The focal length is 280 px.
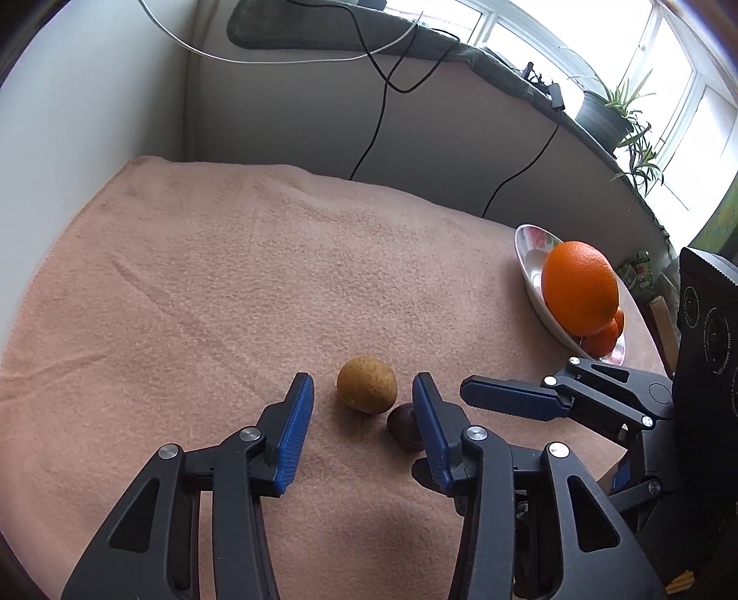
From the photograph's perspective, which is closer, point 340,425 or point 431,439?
point 431,439

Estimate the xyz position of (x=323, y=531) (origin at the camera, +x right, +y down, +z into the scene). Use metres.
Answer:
(-0.017, 0.094, 0.091)

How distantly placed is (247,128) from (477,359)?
0.388 metres

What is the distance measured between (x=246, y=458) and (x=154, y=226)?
0.176 m

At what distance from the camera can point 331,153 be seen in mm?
354

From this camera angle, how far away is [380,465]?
118 millimetres

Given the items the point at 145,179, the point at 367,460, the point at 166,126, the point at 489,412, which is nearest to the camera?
the point at 367,460

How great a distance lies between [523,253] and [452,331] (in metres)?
0.130

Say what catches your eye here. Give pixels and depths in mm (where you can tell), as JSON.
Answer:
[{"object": "tan fruit", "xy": [367, 386], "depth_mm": 120}, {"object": "peach cloth", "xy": [231, 277], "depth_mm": 153}, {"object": "shallow plate", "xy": [531, 273]}, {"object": "large orange", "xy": [579, 286], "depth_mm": 152}]

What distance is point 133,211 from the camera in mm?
154

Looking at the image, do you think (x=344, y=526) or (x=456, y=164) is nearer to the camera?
(x=344, y=526)

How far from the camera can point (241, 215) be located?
0.607 ft

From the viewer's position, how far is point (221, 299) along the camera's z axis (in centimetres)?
14.3

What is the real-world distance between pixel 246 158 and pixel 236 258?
275 millimetres

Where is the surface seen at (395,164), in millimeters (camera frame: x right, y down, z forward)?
(46, -208, 375)

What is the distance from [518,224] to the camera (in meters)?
0.490

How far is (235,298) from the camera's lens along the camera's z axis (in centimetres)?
14.6

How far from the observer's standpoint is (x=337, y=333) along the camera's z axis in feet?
0.509
